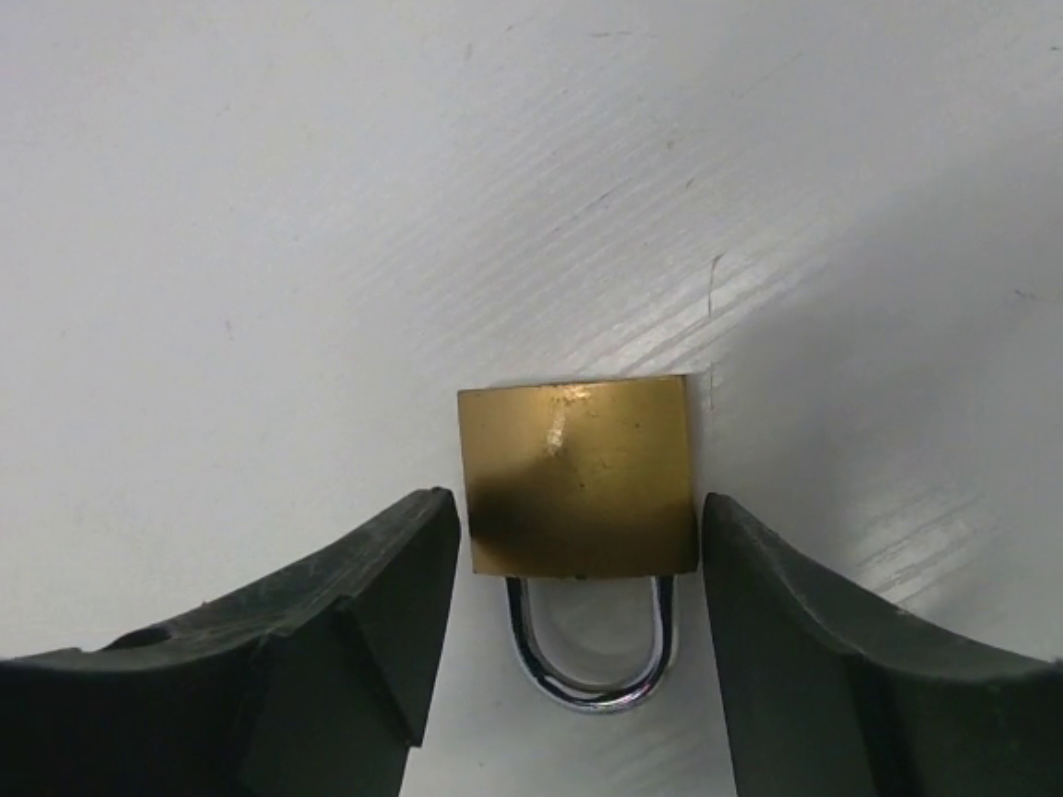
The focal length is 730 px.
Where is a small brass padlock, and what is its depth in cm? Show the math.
Location: (576, 465)
Endpoints: (473, 556), (696, 539)
Apparent size = sqrt((696 - 473)**2 + (556 - 539)**2) = 224 px
Actual size ~ 4.8 cm
Depth = focal length * actual size / apparent size = 730 * 4.8 / 224 = 15.6 cm
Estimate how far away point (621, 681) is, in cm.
16.3
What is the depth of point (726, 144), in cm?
14.8
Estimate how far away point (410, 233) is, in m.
0.165
